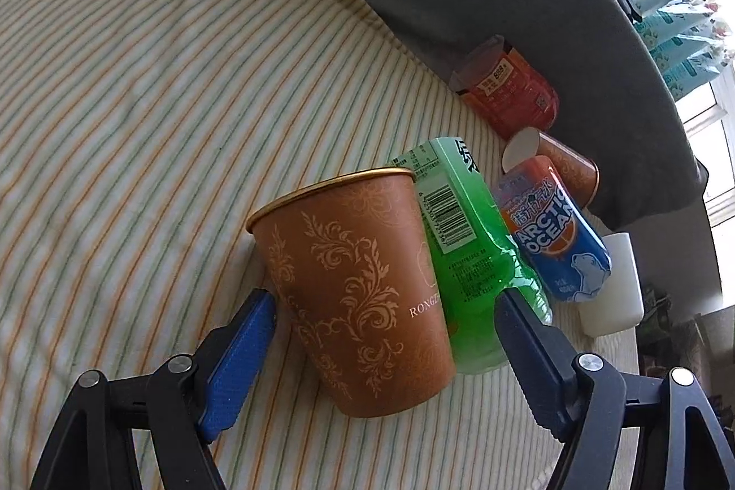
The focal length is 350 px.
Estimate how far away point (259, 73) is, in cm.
19.0
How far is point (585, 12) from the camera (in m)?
0.276
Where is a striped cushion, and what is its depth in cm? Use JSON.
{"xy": [156, 68], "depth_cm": 14.7}
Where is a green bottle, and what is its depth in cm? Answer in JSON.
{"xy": [477, 259], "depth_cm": 15.8}
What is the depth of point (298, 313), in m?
0.116
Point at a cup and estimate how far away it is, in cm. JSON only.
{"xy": [342, 247], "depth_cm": 11.0}
